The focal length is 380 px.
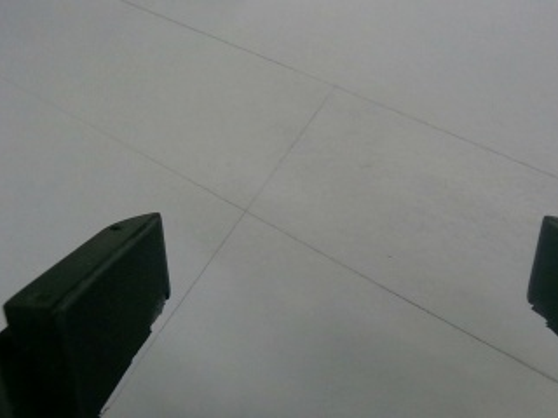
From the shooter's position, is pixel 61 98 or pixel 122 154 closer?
pixel 122 154

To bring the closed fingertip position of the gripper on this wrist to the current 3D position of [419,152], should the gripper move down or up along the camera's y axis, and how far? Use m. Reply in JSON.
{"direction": "up", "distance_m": 0.037}

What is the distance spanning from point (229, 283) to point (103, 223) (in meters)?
0.076

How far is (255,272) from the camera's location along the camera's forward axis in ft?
0.599

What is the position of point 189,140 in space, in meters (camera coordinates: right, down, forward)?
(-0.050, -0.039, 0.220)

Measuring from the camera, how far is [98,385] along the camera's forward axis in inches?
2.74

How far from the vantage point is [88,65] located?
255 millimetres

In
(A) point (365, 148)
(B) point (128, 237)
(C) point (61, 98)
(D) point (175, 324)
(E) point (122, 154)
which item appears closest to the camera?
(B) point (128, 237)

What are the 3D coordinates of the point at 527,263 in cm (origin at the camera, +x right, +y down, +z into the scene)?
(11.4, 2.5, 16.4)

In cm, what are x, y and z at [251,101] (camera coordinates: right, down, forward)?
(-1.5, -6.3, 22.5)

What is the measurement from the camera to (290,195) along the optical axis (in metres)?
0.196

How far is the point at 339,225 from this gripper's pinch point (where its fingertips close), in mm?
76

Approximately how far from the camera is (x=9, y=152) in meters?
0.233

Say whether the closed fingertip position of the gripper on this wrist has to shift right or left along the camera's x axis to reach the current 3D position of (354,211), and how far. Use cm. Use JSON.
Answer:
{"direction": "right", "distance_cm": 2.0}

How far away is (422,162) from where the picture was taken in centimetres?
19.3

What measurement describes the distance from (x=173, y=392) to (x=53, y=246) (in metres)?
0.099

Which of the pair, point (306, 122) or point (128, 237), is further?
point (306, 122)

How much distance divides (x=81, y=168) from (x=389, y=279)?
17.8 cm

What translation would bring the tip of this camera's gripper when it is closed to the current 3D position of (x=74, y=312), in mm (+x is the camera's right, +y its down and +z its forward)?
(-51, 10, -48)

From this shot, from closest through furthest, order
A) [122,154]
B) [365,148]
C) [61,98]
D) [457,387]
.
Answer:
1. [457,387]
2. [365,148]
3. [122,154]
4. [61,98]

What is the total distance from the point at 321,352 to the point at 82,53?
0.242 m

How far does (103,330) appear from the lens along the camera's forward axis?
2.79 inches

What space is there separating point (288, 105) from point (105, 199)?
113mm

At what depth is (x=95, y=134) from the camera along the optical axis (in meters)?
0.230

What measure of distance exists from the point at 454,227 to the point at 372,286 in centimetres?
5.0

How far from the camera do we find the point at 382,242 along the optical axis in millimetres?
179

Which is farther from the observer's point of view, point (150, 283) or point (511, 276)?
point (511, 276)
